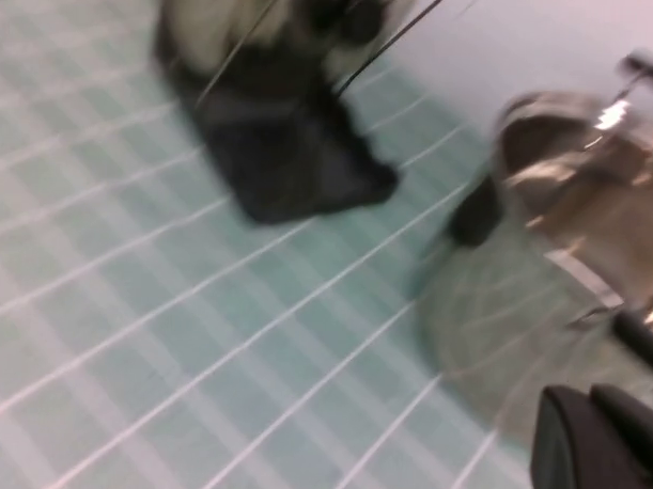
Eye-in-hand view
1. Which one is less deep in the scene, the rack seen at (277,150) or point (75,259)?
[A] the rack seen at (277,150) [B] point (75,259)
[B] point (75,259)
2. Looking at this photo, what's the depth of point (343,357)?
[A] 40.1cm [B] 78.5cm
[A] 40.1cm
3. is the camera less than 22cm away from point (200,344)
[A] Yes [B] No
[B] No
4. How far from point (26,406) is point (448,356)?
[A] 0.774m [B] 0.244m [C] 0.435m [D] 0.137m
[B] 0.244m
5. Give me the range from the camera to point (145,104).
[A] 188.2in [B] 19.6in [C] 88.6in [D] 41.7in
[B] 19.6in
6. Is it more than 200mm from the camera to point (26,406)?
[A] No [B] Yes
[B] Yes
